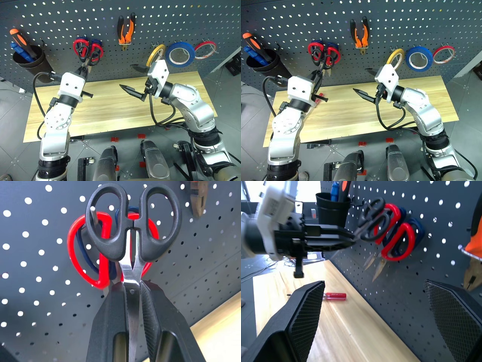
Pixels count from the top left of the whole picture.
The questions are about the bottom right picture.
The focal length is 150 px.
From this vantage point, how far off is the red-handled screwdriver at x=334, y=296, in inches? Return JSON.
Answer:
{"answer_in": 17.8}
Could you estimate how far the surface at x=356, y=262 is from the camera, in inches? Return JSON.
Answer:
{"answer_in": 17.7}
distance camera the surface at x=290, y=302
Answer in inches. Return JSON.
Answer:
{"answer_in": 2.8}
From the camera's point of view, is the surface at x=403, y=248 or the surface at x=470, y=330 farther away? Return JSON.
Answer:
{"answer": "surface at x=403, y=248"}
